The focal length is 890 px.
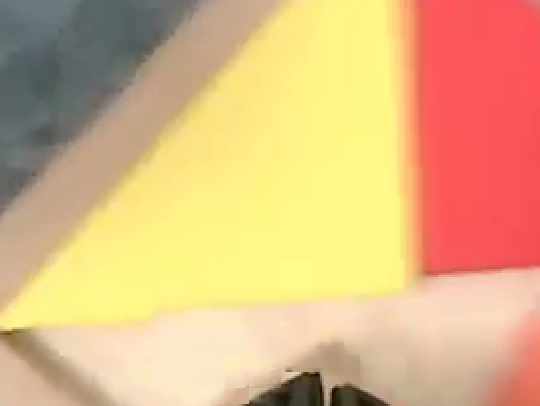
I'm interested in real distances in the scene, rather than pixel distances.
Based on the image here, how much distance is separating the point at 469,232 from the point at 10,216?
0.245 ft

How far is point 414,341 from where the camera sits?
0.515 feet

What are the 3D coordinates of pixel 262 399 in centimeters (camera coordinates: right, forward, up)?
(-0.1, 11.4, -2.5)

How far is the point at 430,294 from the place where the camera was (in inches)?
6.20

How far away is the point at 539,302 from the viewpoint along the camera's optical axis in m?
0.157

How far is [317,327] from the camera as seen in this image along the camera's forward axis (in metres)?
0.157

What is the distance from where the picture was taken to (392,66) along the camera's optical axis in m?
0.151

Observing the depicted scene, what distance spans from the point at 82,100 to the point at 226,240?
3.5 centimetres

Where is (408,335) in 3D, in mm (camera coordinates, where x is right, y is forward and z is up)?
(25, 157, -24)

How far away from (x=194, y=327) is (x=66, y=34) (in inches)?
2.11

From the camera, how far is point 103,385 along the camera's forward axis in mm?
155

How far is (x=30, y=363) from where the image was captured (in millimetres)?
151

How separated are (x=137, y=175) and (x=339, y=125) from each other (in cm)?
3.4

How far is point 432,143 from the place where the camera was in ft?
0.494
